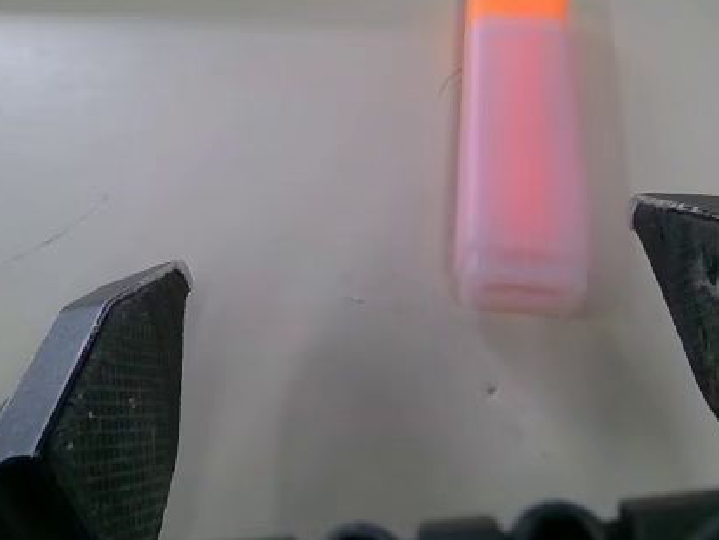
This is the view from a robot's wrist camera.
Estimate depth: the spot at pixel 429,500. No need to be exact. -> 111 mm
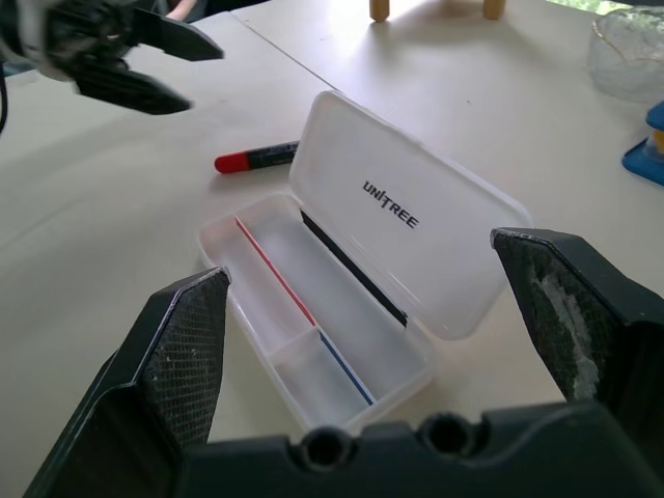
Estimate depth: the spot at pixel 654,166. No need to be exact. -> 339 mm
